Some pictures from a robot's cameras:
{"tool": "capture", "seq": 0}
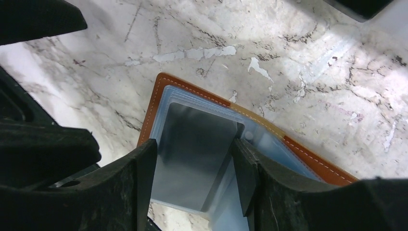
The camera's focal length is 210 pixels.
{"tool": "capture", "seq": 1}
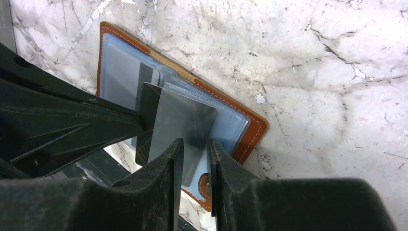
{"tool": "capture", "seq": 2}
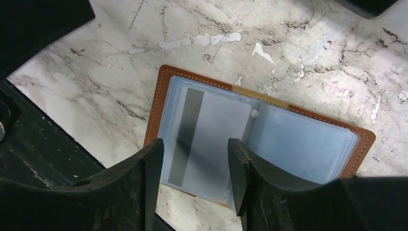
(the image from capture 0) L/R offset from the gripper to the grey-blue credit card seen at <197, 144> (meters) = right: 0.001
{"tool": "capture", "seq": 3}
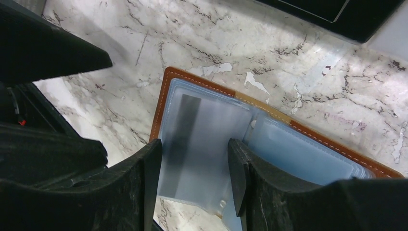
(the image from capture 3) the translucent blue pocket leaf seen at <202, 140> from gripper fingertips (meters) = 0.006
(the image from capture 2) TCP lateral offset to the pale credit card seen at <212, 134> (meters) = right: 0.012
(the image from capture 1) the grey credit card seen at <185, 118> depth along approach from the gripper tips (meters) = 0.017
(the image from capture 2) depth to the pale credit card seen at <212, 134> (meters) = 0.169
